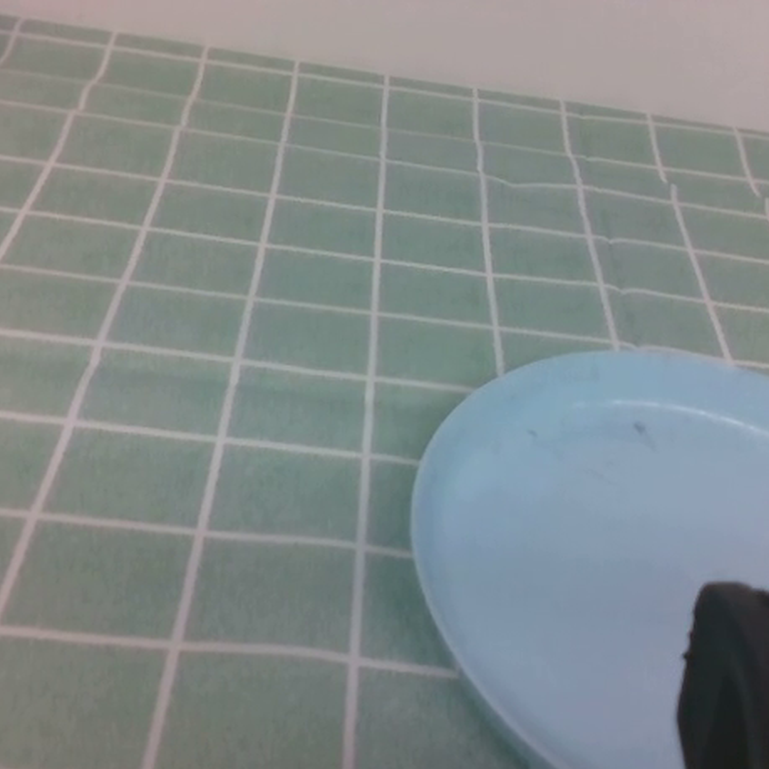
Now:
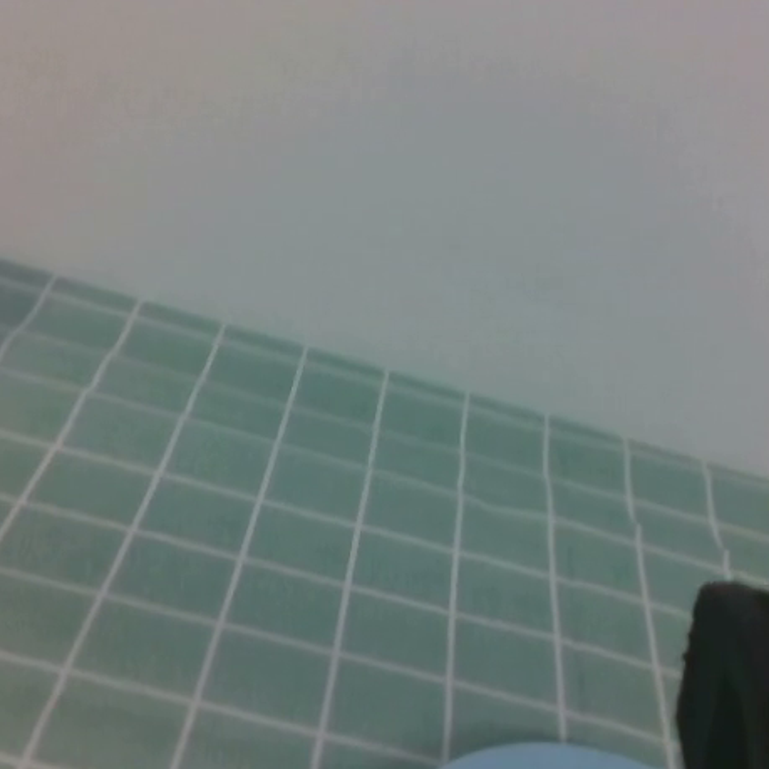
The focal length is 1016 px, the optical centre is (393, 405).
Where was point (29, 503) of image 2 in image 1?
[33, 212]
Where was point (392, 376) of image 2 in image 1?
[393, 80]
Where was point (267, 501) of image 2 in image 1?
[280, 196]
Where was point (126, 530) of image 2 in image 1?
[138, 229]
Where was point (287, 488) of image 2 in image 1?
[299, 183]
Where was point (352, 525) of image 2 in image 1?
[373, 210]
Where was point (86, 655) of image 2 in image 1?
[117, 332]
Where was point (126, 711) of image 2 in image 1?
[167, 373]
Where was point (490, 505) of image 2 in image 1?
[514, 182]
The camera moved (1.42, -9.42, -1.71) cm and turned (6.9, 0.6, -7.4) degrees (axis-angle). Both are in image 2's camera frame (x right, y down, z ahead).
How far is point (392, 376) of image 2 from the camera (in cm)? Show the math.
Match in image 1: (393, 80)
Lens distortion: small
Without the rotation = (393, 80) rotated by (-6.9, -0.6, 7.4) degrees = (415, 212)
Disparity in y = 212 − 376 = -164 px
Pixels from centre = 212 − 405 = -193 px
Depth = (focal length × move down − pixels from centre × move ahead) / disparity = (1016 × (-9.42) − (-193) × (-1.71)) / (-164) = (-9570.72 − 330.03) / (-164) = -9900.75 / (-164) = 60.4 cm
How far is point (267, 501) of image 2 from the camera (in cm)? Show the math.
Match in image 1: (280, 196)
Lens distortion: small
Without the rotation = (280, 196) rotated by (-6.9, -0.6, 7.4) degrees = (291, 307)
Disparity in y = 307 − 501 = -194 px
Pixels from centre = 307 − 405 = -98 px
Depth = (focal length × move down − pixels from centre × move ahead) / disparity = (1016 × (-9.42) − (-98) × (-1.71)) / (-194) = (-9570.72 − 167.58) / (-194) = -9738.3 / (-194) = 50.2 cm
